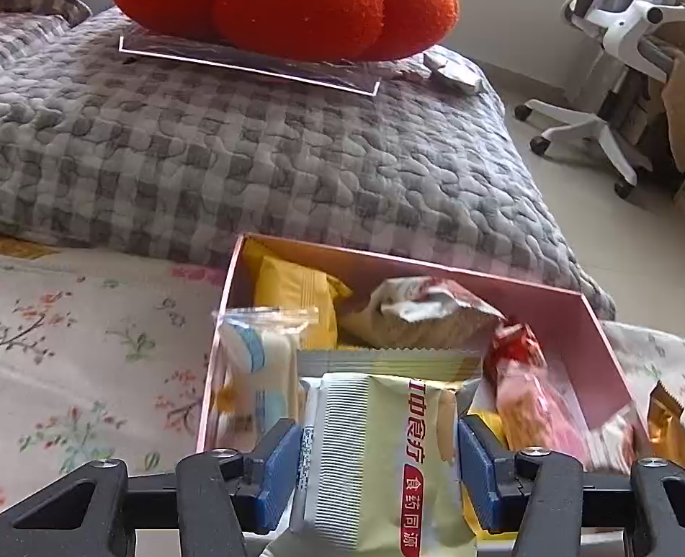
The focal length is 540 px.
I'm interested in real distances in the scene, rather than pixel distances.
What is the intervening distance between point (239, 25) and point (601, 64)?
6.811ft

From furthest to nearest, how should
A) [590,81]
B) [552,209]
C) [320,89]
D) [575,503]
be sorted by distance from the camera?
1. [590,81]
2. [552,209]
3. [320,89]
4. [575,503]

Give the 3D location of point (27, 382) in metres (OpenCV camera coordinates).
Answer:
(-0.174, 0.055, 0.254)

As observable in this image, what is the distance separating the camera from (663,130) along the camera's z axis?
172.9 cm

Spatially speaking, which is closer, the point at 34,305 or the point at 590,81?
the point at 34,305

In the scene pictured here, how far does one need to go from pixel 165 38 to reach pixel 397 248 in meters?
0.28

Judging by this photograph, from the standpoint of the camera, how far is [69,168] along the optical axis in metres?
0.34

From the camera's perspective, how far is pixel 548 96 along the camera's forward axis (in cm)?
220.4

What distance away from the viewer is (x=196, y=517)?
0.252 feet

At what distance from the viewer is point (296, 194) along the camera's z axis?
365 millimetres

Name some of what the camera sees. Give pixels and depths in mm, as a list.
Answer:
- office chair [634,18]: 1271 mm
- pale green snack packet [382,465]: 141 mm
- grey checked quilt [180,148]: 355 mm
- pink snack box [586,335]: 354 mm

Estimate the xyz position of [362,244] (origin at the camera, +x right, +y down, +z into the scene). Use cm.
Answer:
(1.4, -2.3, 37.1)

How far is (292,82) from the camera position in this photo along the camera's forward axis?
465 millimetres

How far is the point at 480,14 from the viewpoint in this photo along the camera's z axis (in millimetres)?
2003

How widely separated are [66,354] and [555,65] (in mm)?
2385

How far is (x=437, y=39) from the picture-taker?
47.6 centimetres

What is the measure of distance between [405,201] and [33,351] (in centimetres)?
26.6

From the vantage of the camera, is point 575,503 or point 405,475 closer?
point 575,503
